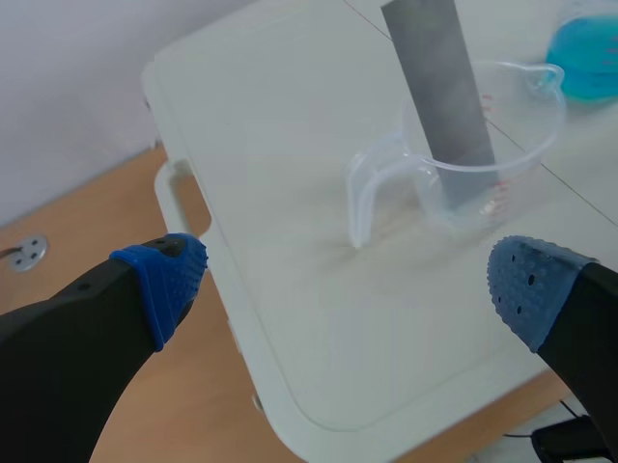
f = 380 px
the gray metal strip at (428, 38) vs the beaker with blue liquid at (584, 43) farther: The beaker with blue liquid.
